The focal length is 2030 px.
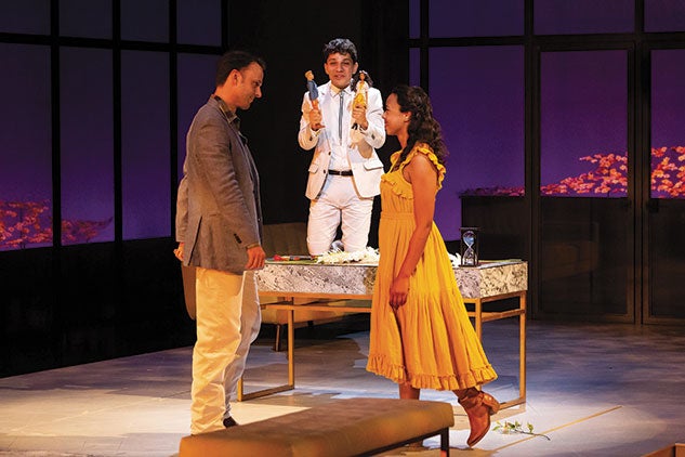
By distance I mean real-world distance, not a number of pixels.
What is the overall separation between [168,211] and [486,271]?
4.70 meters

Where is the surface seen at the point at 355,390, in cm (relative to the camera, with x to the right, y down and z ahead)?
(7, 91, 1147)

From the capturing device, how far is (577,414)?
10.3m

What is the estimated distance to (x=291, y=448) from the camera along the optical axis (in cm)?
649

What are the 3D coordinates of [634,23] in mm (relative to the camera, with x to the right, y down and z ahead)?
(2260, -1586, 15701)

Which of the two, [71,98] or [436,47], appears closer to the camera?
[71,98]

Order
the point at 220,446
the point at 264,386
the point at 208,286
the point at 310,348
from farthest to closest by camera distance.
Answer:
1. the point at 310,348
2. the point at 264,386
3. the point at 208,286
4. the point at 220,446

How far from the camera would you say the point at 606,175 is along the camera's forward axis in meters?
15.8

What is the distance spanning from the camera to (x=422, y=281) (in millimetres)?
9021

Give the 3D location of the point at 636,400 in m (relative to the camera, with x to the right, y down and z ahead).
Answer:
(1.58, 0.92, 10.89)

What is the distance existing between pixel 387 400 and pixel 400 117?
1863 millimetres

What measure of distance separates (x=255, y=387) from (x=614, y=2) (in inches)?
220

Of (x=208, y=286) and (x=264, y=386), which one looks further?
(x=264, y=386)

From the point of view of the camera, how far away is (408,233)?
9.04 metres

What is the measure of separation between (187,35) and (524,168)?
330 centimetres

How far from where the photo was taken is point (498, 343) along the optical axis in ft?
47.0

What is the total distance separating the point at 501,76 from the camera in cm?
1629

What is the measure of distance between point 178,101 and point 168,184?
0.59 metres

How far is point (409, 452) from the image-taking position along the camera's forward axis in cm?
906

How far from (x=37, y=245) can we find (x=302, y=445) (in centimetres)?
648

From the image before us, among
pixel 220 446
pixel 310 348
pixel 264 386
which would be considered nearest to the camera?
pixel 220 446

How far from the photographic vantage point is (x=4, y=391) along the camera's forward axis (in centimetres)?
1162

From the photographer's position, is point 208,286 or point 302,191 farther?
point 302,191
